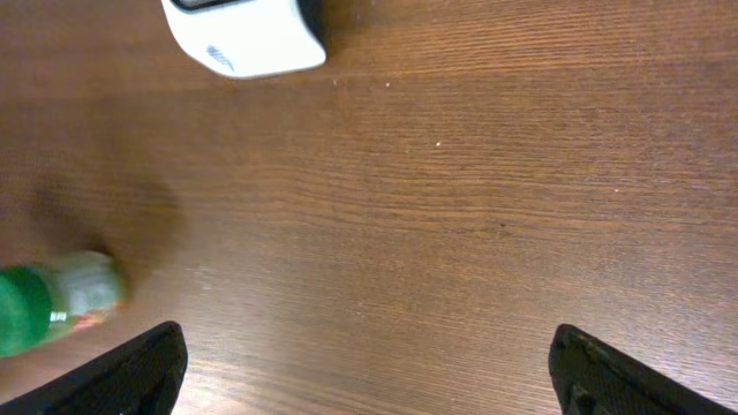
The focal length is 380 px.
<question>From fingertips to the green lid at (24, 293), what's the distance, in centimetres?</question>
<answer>That's about 31.5 centimeters.</answer>
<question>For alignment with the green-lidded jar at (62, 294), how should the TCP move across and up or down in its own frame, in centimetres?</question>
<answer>It's 24.3 centimeters to the left and 11.6 centimeters down.</answer>
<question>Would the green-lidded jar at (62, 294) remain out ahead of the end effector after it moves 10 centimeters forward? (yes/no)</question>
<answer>yes</answer>
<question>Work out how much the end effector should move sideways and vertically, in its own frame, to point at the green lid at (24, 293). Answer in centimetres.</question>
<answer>In the end effector's frame, pointing the fingers straight at the green lid at (24, 293) calls for a shift of 25.6 centimeters to the left and 10.3 centimeters down.</answer>
